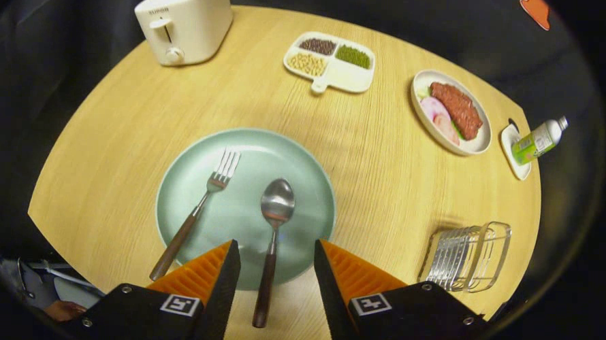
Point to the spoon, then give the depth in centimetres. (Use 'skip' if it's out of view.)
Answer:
x=272, y=241, 24.5 cm
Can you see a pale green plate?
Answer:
yes
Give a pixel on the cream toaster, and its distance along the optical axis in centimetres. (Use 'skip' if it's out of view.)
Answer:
x=185, y=20, 22.7 cm
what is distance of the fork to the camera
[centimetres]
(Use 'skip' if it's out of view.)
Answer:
The fork appears at a camera distance of 23.5 cm.
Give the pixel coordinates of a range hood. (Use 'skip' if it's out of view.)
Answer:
skip
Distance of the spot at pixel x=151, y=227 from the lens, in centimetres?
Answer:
In this image, the depth of the spot at pixel x=151, y=227 is roughly 24.0 cm.
